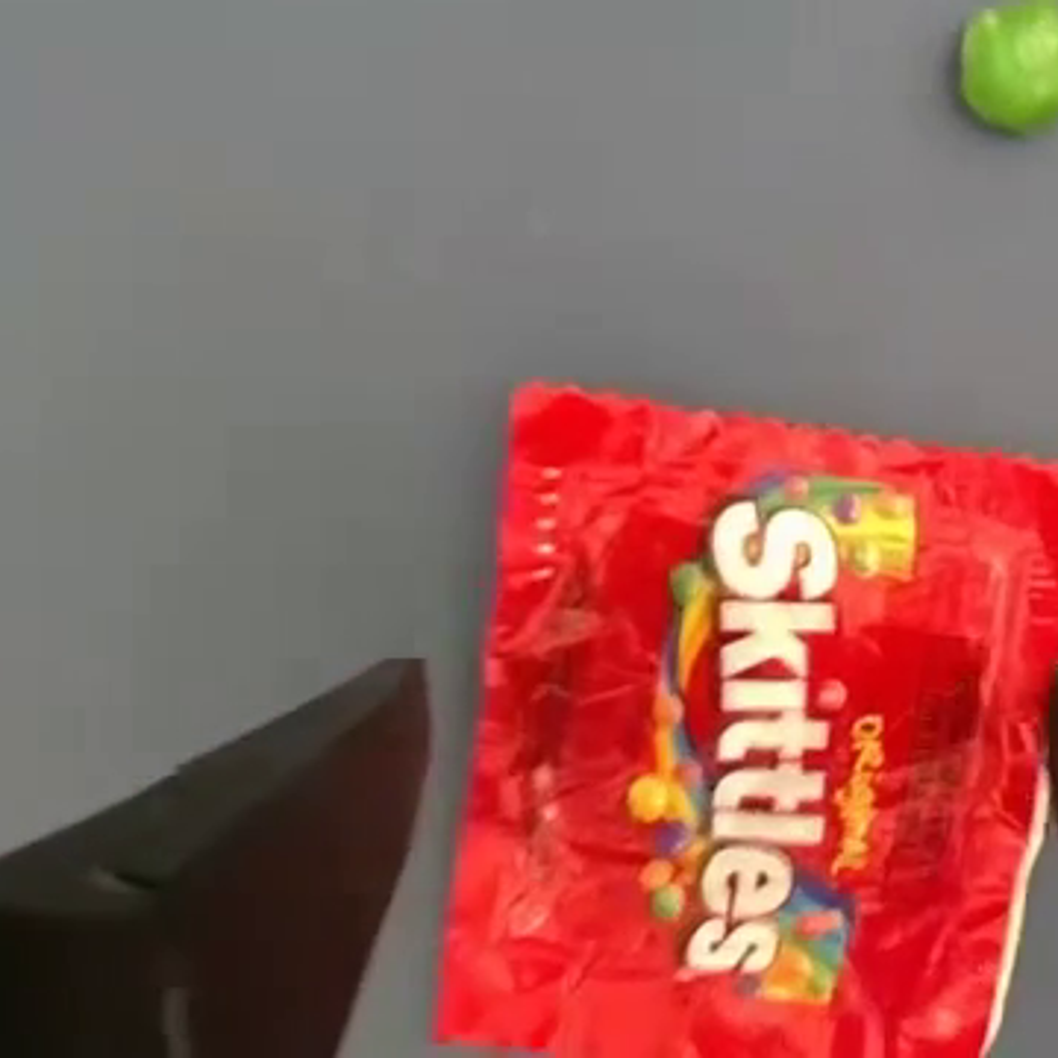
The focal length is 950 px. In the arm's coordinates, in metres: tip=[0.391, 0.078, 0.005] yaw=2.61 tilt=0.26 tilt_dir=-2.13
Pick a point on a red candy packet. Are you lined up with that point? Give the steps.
Red candy packet: pixel (789, 598)
Where the gripper would land: (747, 694)
Error right in the image ~ 0.003 m
Error up in the image ~ 0.012 m
Image right, in the arm's axes = (cos(yaw), sin(yaw)) = (cos(2.61), sin(2.61)) = (-0.862, 0.507)
Image up, in the arm's axes = (-sin(yaw), cos(yaw)) = (-0.507, -0.862)
Move = error right * image right + error up * image up = 0.003 * (-0.862, 0.507) + 0.012 * (-0.507, -0.862) = (-0.009, -0.009) m
Target = tip + move = (0.391, 0.078) + (-0.009, -0.009) = (0.382, 0.069) m
Distance to move = sqrt((-0.009)**2 + (-0.009)**2) = 0.013 m
Lined up (within 0.02 m)? 0.013 < 0.02, so yes
